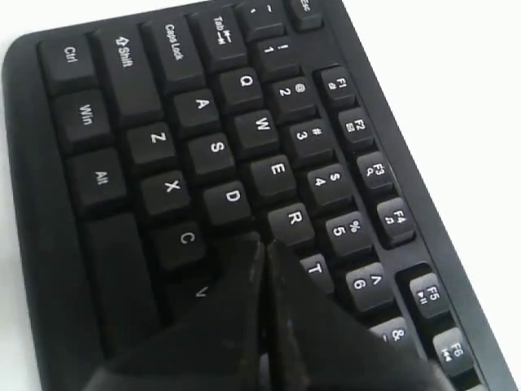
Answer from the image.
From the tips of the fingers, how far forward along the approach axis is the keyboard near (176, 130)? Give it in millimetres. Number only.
42
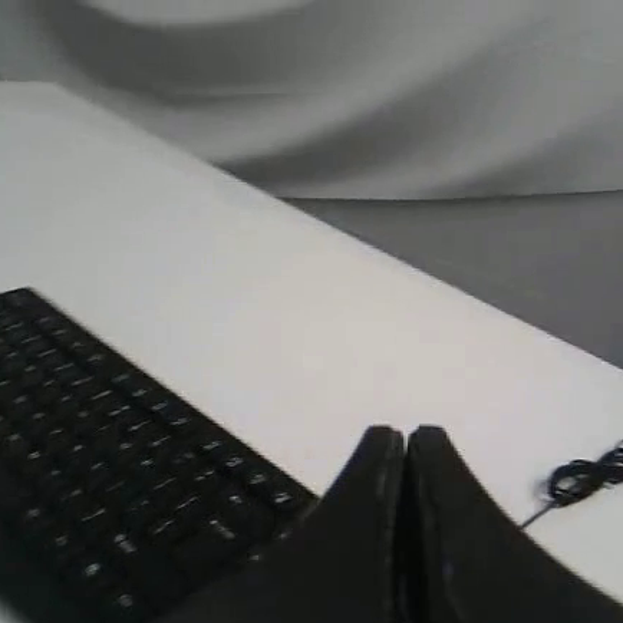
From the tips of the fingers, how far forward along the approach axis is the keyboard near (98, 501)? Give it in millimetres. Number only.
208
